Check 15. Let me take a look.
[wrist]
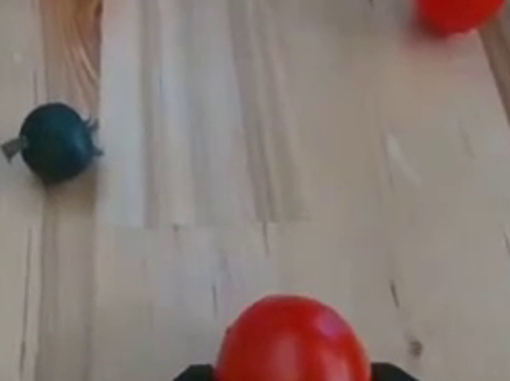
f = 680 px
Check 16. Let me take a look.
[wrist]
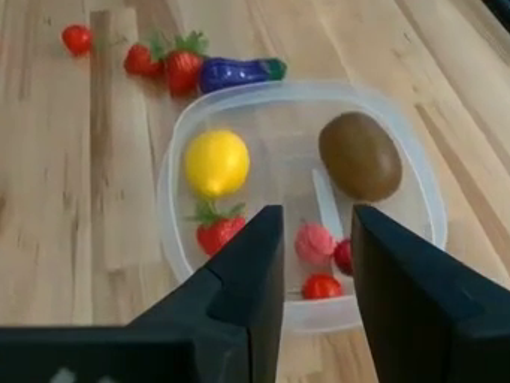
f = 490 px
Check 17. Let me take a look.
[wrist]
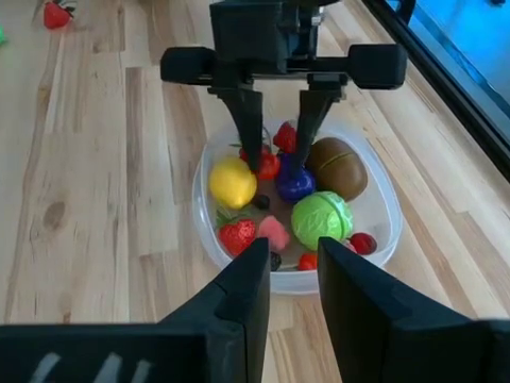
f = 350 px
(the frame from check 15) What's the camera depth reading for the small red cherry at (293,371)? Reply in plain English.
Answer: It's roughly 9.8 centimeters from the lens.
